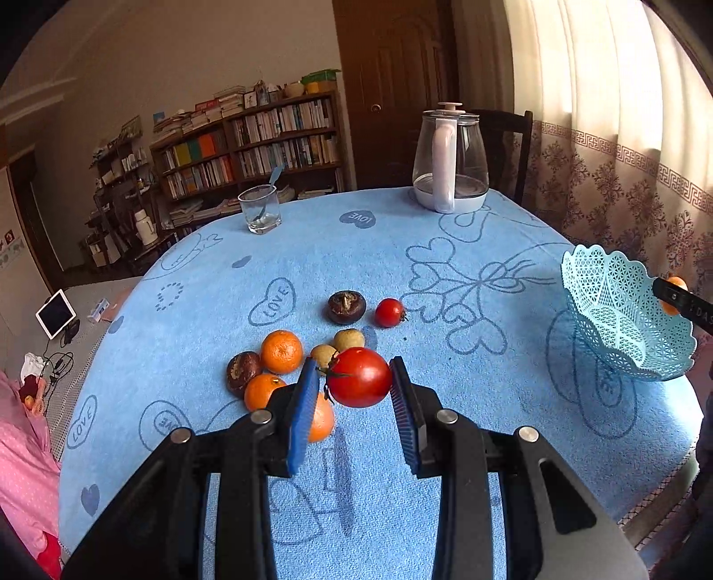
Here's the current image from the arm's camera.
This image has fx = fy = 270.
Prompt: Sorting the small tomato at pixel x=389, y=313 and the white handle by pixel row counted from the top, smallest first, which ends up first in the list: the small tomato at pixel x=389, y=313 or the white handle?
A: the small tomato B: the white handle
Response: B: the white handle

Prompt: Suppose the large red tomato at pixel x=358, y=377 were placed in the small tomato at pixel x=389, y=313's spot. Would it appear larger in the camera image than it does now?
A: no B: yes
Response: A: no

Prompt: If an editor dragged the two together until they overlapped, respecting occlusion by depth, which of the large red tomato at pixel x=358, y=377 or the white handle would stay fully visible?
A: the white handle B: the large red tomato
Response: B: the large red tomato

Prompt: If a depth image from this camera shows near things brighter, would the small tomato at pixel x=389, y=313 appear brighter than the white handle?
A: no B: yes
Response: B: yes

